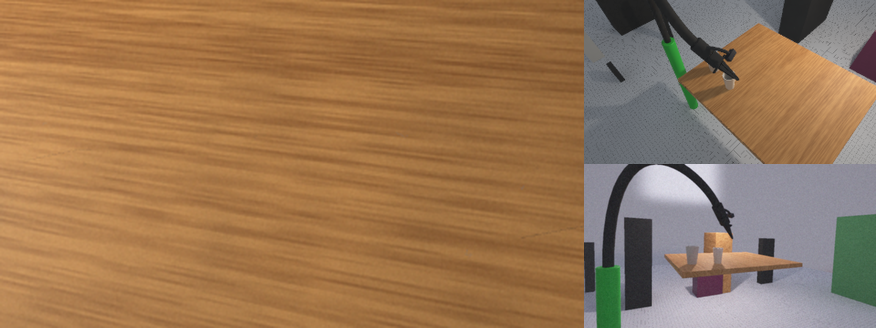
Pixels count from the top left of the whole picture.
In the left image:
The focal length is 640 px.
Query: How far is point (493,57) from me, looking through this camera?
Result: 37cm.
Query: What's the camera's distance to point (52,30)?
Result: 47cm.
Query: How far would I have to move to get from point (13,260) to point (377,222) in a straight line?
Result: 21cm.
